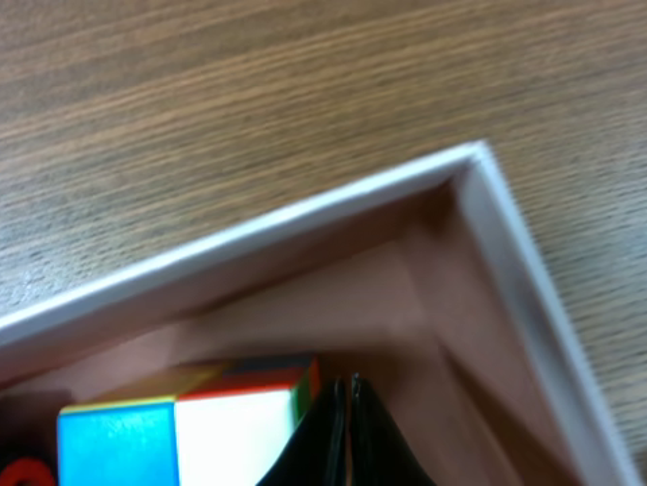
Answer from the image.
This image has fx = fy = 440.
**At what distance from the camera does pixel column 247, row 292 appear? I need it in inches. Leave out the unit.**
5.4

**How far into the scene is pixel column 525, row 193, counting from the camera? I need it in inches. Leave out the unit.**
5.7

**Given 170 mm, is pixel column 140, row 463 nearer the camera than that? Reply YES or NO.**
YES

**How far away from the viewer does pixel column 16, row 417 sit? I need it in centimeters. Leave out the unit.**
14.5

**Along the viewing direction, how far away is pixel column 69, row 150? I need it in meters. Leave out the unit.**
0.155

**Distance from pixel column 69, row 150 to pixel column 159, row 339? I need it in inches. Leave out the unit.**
2.8

